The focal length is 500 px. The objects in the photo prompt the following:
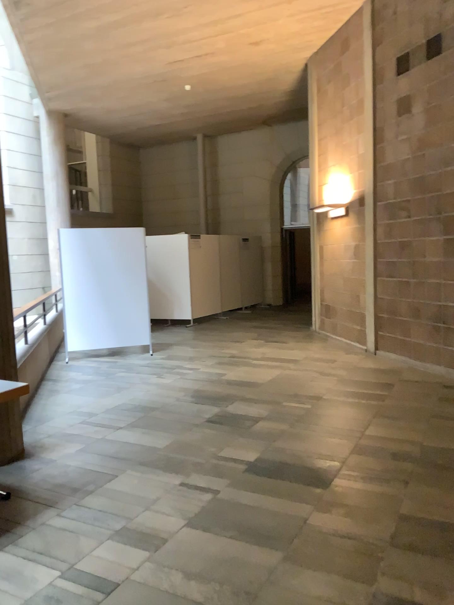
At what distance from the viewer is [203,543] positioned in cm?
261

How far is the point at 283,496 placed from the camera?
3.09 m

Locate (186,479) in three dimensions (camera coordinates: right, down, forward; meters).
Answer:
(-0.27, 1.19, 3.35)

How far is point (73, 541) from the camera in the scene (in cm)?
267

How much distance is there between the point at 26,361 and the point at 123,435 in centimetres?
104

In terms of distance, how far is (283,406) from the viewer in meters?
4.78

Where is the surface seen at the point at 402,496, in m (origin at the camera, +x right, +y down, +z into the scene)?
(1.06, 1.19, 3.05)

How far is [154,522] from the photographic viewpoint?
2830 mm

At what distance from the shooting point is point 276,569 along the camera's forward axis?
239cm

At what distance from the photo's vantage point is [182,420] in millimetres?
4484

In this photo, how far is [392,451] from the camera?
12.1ft

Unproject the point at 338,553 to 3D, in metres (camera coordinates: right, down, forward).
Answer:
(0.55, 1.26, 2.51)

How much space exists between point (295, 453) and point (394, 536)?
3.77 ft

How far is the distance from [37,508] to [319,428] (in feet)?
7.41

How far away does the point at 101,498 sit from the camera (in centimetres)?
313
